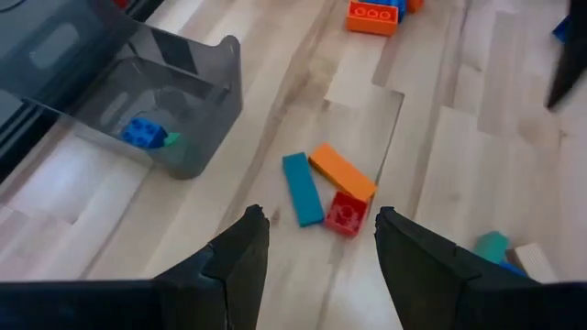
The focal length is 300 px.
### If a spotlight crossed the photo starting at the right edge, would it light the green block near <492, 242> after or before lighting the centre?
Before.

### After turning the printed photo 360 degrees, which side of the orange block near <326, 160> is the green block near <492, 242> on, right or left?
Right.

